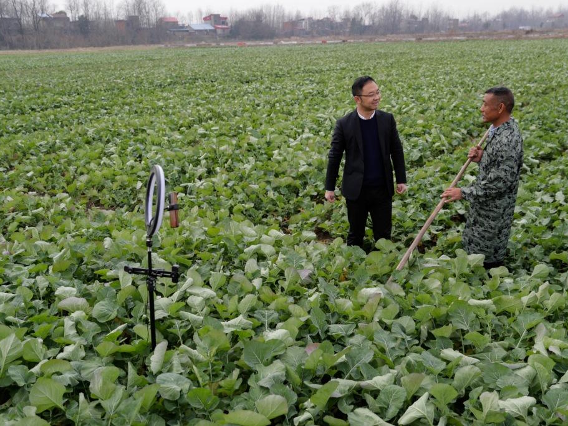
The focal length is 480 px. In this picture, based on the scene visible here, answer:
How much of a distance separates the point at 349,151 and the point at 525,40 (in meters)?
52.9

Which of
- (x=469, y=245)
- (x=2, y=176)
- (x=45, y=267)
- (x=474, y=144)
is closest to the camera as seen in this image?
(x=45, y=267)

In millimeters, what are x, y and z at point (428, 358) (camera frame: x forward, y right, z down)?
(2330, 709, 712)

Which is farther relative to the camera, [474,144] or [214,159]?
[474,144]

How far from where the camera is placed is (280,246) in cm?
414

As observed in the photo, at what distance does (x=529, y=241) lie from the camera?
15.1 ft

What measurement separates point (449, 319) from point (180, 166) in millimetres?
5750

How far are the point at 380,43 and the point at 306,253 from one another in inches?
2275

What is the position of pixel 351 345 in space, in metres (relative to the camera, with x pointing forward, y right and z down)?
(2.48, 0.35, 0.69)

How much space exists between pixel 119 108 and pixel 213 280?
1227 centimetres

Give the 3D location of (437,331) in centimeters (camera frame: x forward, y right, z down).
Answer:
(252, 81, 63)

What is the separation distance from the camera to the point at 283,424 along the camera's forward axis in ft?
6.84

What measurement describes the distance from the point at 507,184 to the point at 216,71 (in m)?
22.5

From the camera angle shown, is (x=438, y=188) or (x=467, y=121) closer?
(x=438, y=188)

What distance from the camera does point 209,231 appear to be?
13.3 feet

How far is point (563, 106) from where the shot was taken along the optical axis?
10996 mm

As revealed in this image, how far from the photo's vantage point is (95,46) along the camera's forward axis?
71955 millimetres

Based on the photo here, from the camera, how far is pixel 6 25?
76402 mm

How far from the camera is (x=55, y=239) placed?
4.21 meters

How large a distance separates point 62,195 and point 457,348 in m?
5.18

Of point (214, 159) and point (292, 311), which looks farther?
point (214, 159)

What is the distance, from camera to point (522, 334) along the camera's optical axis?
103 inches

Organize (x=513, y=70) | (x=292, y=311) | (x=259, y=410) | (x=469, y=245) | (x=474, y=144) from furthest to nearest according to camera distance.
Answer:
(x=513, y=70) → (x=474, y=144) → (x=469, y=245) → (x=292, y=311) → (x=259, y=410)
